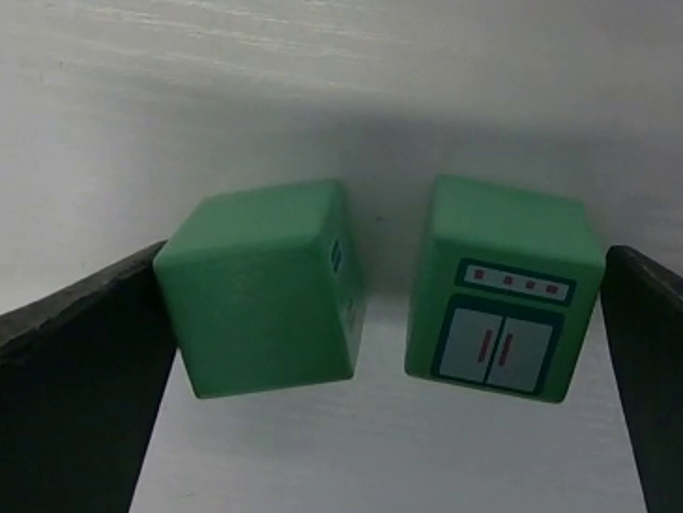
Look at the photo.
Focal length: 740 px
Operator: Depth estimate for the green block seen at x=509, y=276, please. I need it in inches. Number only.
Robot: 4.9
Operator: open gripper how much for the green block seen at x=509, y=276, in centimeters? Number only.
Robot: 3.0
